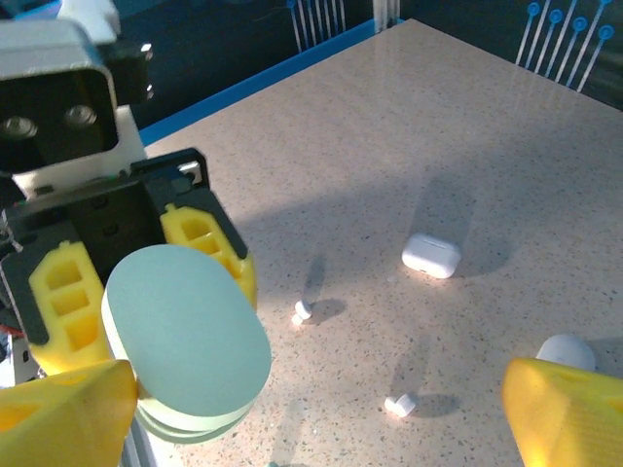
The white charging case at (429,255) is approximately 4.0 centimetres in width.
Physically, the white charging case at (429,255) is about 5.7 centimetres in length.
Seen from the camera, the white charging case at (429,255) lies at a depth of 41.2 centimetres.
